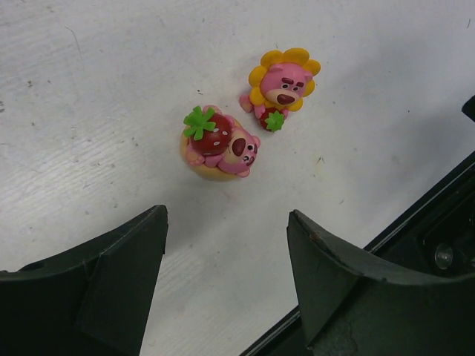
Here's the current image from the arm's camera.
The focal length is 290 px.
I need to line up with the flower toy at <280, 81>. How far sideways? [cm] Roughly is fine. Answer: 4 to the right
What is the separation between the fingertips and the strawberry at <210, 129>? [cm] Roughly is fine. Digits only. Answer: 7
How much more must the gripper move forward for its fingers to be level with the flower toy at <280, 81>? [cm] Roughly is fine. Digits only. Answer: 12
